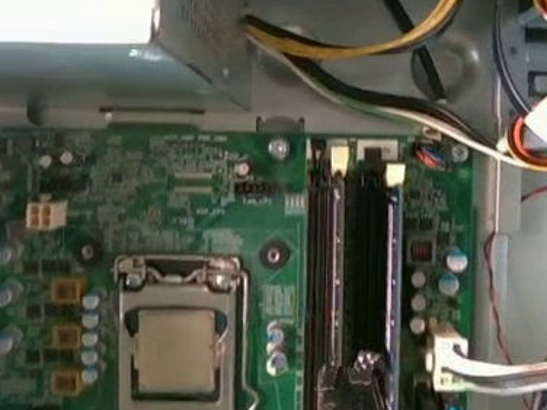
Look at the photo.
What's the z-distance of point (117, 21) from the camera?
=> 0.091 m
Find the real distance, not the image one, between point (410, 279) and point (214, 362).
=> 0.084 m
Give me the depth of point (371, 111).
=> 0.223 m
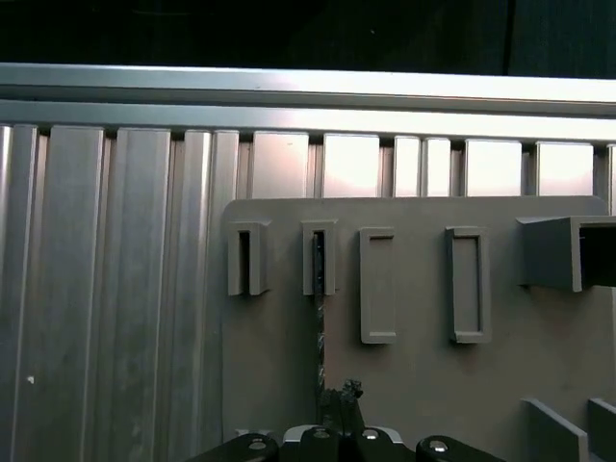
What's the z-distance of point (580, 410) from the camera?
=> 0.199 m
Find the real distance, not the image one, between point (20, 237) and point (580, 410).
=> 0.320 m
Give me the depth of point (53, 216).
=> 0.213 m
